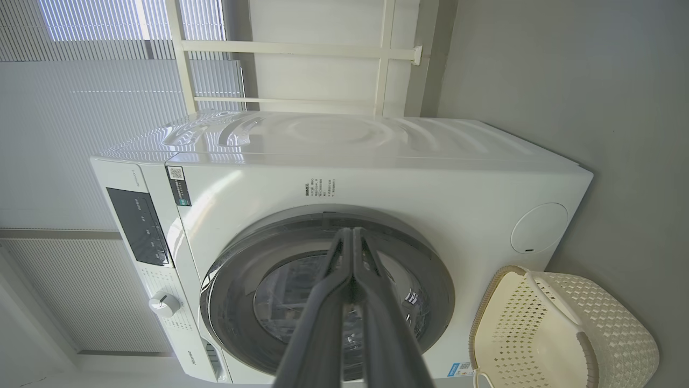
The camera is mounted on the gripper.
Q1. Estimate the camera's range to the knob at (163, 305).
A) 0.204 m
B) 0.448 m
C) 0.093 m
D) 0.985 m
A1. B

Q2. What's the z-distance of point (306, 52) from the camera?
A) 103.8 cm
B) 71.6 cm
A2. A

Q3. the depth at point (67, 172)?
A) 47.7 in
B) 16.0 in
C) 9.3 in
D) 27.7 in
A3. A

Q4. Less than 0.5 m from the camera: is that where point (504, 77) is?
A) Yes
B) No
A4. B

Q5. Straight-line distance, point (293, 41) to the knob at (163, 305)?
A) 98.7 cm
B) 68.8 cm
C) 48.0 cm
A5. A

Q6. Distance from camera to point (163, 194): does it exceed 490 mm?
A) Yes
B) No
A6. B

